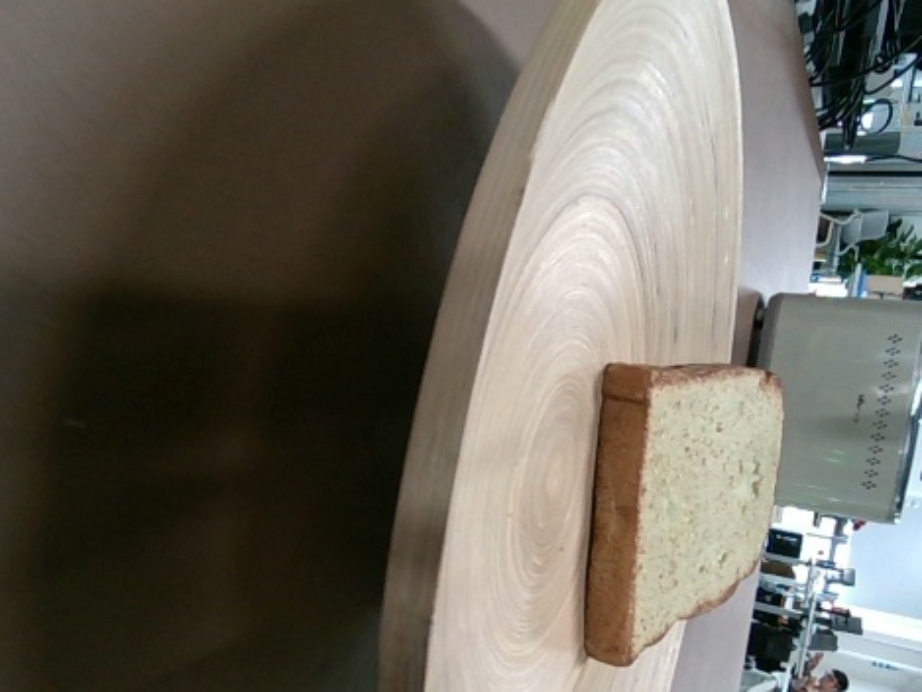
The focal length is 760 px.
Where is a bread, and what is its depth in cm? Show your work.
Location: (687, 433)
Opposite edges: (674, 622), (695, 366)
Size in the image = sqrt((695 - 674)^2 + (622 - 366)^2) = 257 px
Physical size ≈ 10.8 cm
Distance from the camera = focal length * physical size / size in the image = 760 * 10.8 / 257 = 31.9 cm
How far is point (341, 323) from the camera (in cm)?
19.0
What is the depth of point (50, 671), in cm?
13.3
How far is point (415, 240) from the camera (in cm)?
21.4
